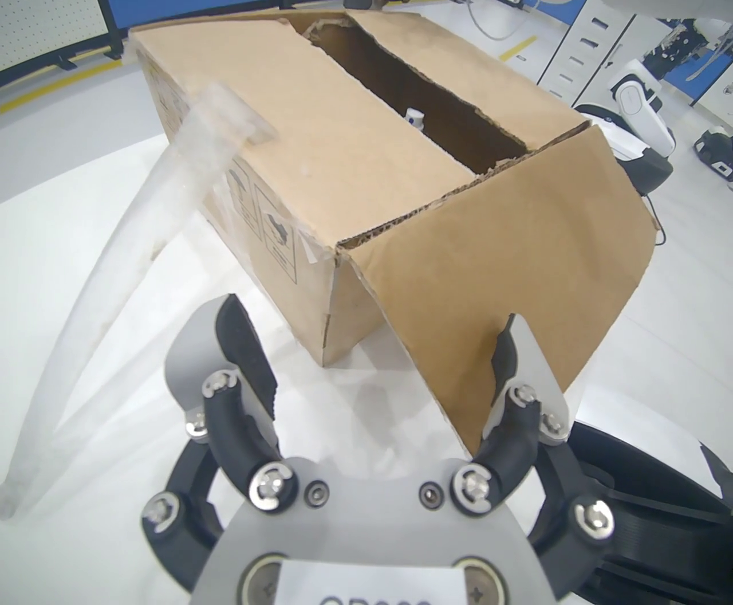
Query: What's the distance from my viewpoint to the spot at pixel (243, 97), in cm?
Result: 14.7 cm
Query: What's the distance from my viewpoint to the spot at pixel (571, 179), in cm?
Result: 19.6 cm
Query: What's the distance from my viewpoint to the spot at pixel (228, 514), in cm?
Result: 18.1 cm
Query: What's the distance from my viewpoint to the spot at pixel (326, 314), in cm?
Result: 15.6 cm
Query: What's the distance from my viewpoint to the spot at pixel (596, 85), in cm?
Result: 198.6 cm
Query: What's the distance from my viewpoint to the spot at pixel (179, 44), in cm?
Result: 16.3 cm
